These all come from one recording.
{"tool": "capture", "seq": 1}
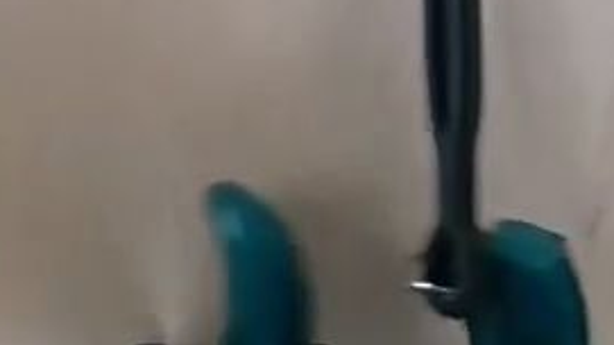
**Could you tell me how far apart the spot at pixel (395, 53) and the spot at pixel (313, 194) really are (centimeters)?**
1.9 cm

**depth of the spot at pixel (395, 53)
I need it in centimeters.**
9.1 cm

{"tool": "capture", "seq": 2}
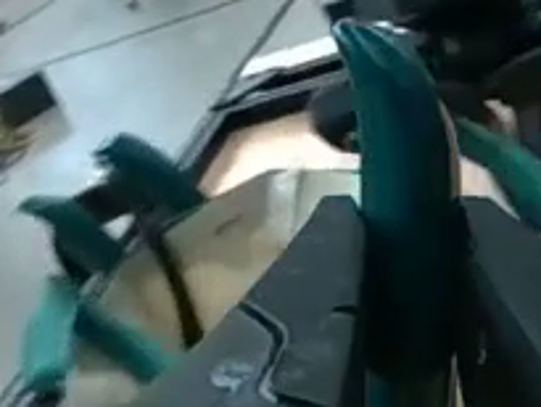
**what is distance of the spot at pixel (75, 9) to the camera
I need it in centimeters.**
542.8 cm

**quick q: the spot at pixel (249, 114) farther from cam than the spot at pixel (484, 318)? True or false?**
true

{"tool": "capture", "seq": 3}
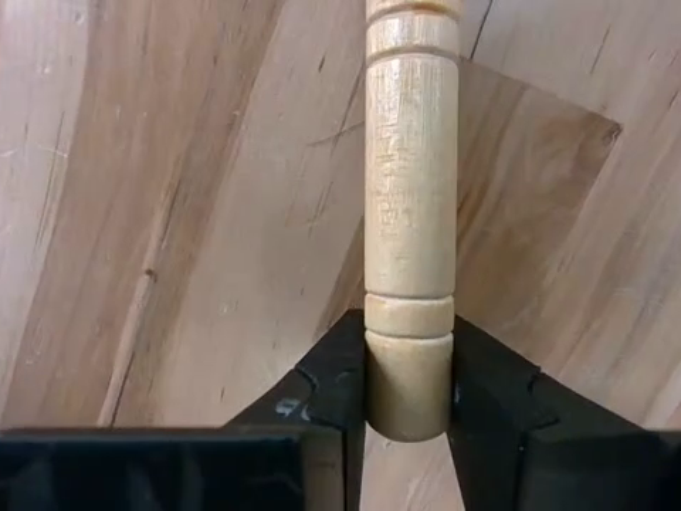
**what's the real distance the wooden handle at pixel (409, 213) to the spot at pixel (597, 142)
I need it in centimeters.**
5.4 cm

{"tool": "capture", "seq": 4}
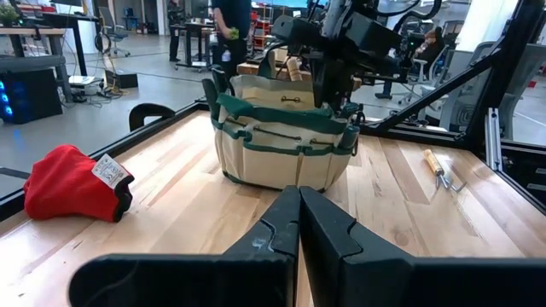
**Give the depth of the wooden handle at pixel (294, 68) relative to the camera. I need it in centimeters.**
40.1 cm

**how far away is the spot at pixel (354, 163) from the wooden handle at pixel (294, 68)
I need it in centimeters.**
26.2 cm

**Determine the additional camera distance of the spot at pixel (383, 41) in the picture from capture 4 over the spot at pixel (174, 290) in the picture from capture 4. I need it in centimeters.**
30.3 cm

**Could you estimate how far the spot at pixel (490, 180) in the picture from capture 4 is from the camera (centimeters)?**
55.2 cm

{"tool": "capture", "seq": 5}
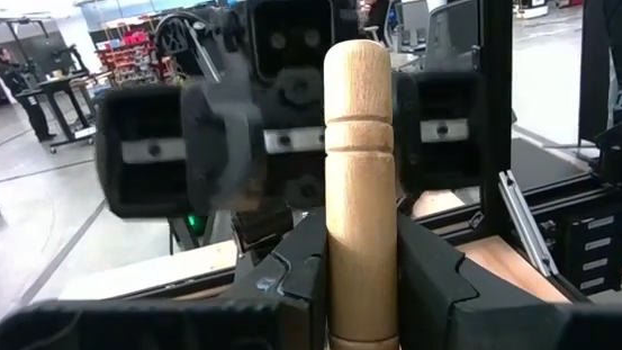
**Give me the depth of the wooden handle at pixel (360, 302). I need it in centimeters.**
8.1 cm

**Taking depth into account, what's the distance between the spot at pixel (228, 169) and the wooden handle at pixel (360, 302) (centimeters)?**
9.8 cm

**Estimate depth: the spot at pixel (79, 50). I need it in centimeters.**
476.1 cm

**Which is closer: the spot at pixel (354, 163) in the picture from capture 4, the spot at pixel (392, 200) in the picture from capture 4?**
the spot at pixel (392, 200) in the picture from capture 4

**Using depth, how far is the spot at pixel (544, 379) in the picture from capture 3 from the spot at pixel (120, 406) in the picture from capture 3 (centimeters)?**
10.6 cm

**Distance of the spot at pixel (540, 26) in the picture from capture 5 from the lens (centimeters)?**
506.9 cm

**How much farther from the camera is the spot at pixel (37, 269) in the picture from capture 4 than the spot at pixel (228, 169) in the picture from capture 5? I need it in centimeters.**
11.0 cm

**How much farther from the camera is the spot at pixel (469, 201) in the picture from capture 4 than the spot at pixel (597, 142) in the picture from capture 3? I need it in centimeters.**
36.8 cm

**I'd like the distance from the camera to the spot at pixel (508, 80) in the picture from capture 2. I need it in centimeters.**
38.9 cm

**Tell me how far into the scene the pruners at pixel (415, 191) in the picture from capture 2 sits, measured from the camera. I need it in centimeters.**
9.6 cm

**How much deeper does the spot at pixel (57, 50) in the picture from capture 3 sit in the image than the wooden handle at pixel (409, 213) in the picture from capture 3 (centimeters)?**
2.6 cm

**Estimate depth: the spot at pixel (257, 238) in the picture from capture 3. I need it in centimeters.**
11.1 cm

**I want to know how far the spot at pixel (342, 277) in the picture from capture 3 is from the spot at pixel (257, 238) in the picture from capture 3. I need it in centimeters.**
2.2 cm

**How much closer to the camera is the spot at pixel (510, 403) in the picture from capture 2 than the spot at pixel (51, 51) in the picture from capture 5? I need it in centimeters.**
466.3 cm

